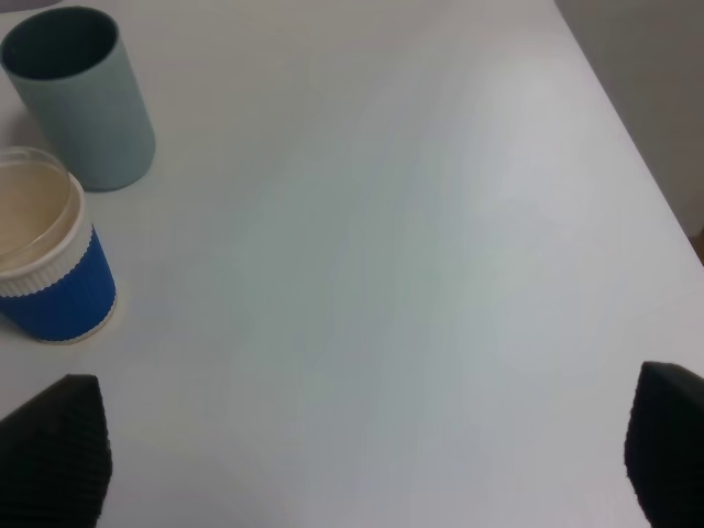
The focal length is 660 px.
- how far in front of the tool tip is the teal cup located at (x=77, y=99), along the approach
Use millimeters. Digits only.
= 297
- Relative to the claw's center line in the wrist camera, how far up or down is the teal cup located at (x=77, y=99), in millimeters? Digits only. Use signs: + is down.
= -16
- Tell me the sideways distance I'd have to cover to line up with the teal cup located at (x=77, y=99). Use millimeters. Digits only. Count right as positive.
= -161
